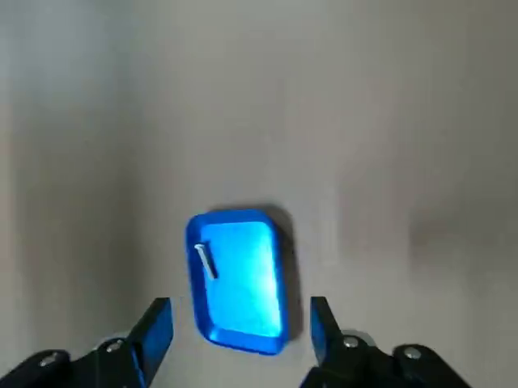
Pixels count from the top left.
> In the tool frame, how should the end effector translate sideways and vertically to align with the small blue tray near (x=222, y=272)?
2.3 centimetres to the left / 2.1 centimetres down
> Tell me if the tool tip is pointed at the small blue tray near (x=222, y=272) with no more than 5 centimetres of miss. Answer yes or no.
yes
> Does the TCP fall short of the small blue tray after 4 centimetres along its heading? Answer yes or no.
yes
